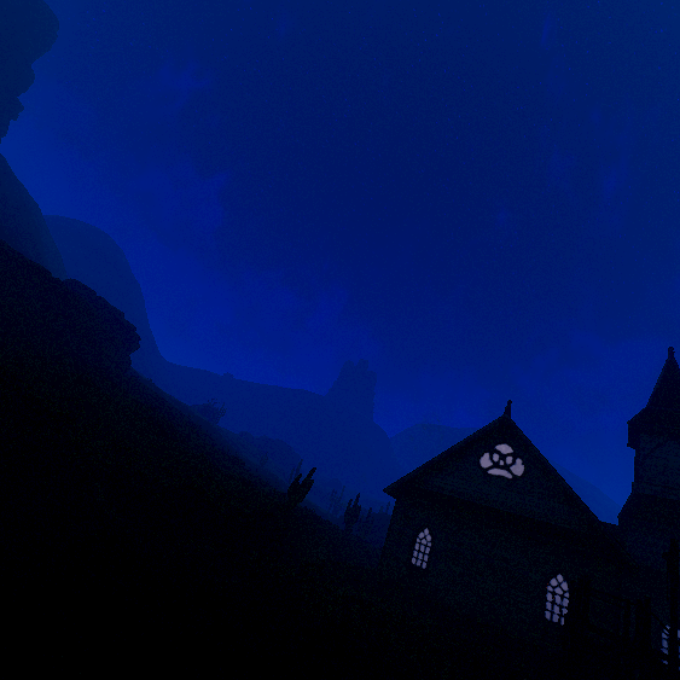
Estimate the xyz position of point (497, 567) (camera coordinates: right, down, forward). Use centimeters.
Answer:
(711, 1035, 1743)

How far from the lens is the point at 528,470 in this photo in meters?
18.9

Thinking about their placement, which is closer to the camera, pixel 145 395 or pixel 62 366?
pixel 62 366

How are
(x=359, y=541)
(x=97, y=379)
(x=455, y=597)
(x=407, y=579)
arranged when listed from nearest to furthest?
(x=455, y=597), (x=407, y=579), (x=97, y=379), (x=359, y=541)

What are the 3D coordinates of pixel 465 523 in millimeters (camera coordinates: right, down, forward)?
(6192, 9127, 19028)

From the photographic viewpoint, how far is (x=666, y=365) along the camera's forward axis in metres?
25.3

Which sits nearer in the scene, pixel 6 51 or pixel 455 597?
pixel 455 597

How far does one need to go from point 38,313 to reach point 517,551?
33035 millimetres

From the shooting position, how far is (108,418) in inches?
711

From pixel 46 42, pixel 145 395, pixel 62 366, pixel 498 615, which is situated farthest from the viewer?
pixel 46 42

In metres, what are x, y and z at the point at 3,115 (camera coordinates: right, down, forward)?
(-48.01, -31.85, 54.86)

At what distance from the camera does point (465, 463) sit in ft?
67.6

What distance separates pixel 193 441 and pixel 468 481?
63.6ft

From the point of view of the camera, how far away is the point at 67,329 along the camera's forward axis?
30.2 meters

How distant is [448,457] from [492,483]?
2.45m

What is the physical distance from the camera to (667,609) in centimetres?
1825

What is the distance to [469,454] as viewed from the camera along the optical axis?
20.8 meters

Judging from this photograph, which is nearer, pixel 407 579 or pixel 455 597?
pixel 455 597

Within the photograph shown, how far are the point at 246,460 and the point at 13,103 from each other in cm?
6229

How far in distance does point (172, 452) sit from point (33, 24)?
7573 centimetres

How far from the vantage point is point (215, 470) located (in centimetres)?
2265

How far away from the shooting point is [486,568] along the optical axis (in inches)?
693

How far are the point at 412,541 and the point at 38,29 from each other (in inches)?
3335
